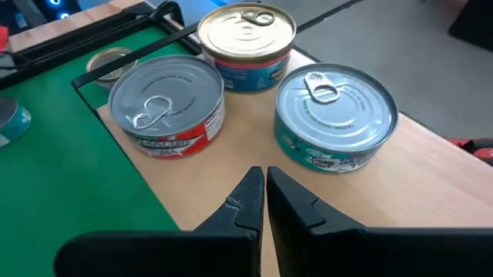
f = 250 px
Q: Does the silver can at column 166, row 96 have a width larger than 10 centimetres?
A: No.
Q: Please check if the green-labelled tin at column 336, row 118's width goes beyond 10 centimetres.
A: No.
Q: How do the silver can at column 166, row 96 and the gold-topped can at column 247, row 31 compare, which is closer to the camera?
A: It looks like the silver can is nearer.
